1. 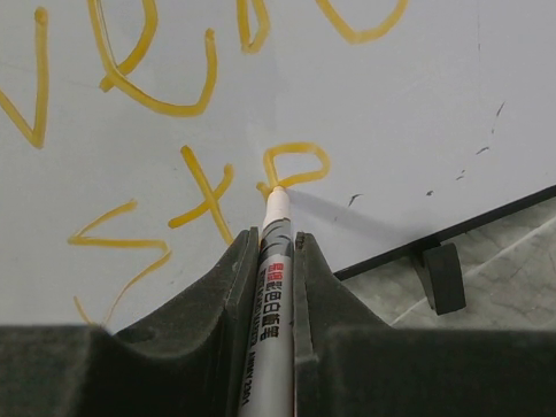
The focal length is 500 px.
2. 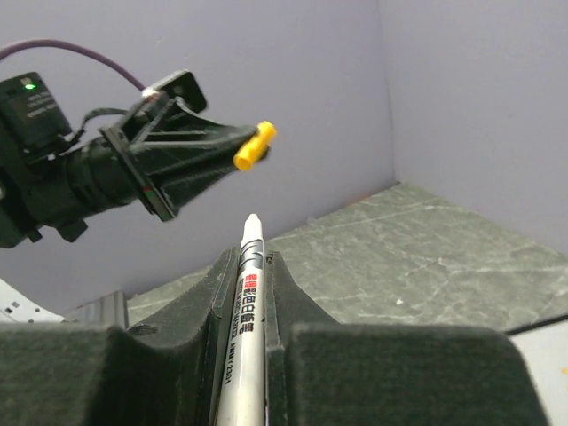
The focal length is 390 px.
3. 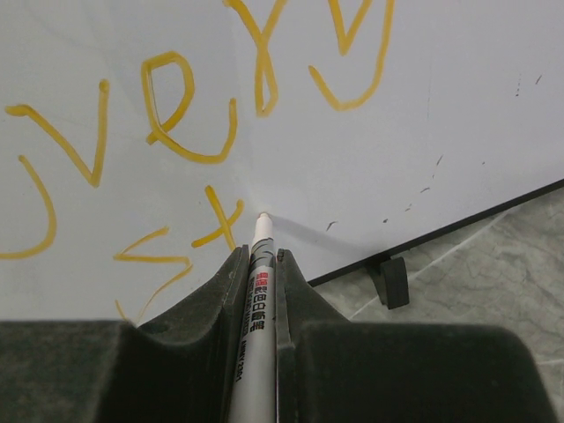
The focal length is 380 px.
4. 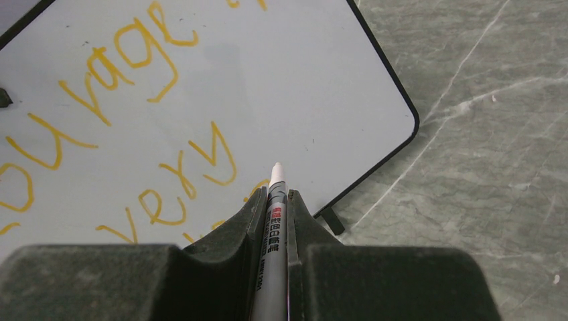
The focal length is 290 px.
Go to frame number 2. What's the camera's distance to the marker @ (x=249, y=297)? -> Approximately 0.113 m.
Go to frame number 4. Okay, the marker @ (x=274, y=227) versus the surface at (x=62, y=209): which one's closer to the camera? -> The marker @ (x=274, y=227).
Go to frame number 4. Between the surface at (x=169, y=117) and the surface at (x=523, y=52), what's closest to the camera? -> The surface at (x=169, y=117).
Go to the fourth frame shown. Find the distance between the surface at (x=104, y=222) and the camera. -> Approximately 0.280 m.
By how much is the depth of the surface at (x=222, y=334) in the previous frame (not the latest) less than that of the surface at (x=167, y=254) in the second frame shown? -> 0.752 m.
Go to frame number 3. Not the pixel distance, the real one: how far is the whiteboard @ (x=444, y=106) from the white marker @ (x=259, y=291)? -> Approximately 0.126 m.
